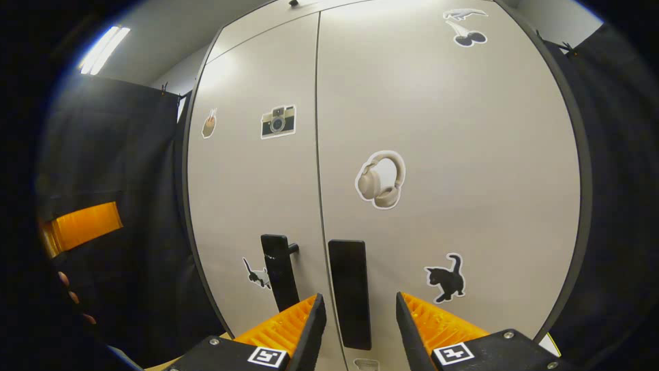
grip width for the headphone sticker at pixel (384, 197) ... 4 cm
